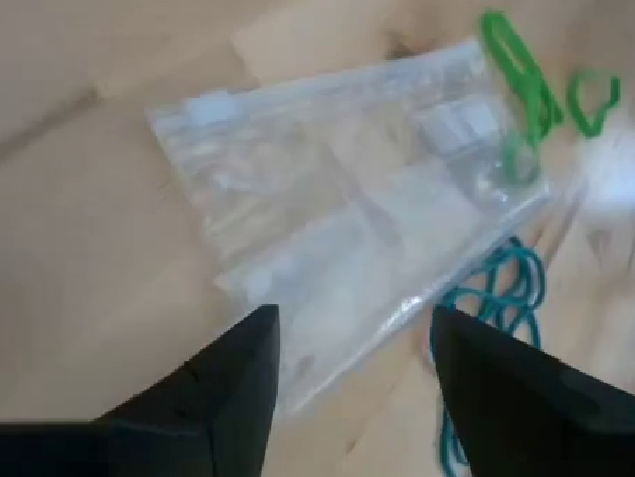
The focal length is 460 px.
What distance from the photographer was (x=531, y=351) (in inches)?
3.08

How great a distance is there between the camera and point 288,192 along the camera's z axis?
156 millimetres

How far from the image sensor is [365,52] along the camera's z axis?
0.187 meters

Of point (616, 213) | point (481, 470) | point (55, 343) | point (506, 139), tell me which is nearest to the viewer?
point (481, 470)

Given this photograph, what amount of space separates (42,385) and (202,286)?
0.046 meters

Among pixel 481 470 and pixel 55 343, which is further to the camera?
pixel 55 343

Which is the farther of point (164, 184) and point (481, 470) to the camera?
point (164, 184)

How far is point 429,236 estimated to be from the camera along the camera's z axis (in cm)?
19.9

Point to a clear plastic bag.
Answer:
[353,213]

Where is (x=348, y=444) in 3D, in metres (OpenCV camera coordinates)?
(0.011, 0.073, 0.159)

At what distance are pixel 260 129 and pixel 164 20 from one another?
0.042 metres

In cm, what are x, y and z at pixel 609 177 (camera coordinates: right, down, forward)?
(21.2, -4.4, 33.0)

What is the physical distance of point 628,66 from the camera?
14.91 inches

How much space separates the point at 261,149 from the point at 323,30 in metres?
0.059

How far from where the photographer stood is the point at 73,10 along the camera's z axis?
121 millimetres

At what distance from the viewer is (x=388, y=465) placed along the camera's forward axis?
0.169 m

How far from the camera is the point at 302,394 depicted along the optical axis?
0.150m

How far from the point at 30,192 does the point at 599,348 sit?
1.049 ft
